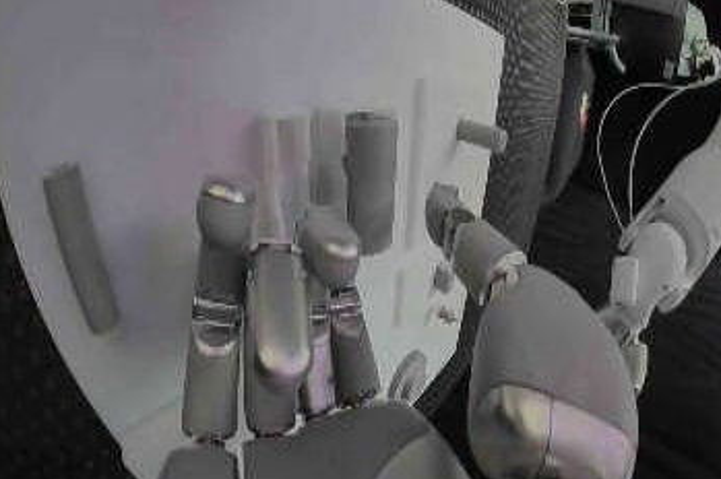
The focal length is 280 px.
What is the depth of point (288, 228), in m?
0.137
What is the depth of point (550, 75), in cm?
45.8
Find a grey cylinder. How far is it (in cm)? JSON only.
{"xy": [370, 139], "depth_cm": 12.7}
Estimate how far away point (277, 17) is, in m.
0.102
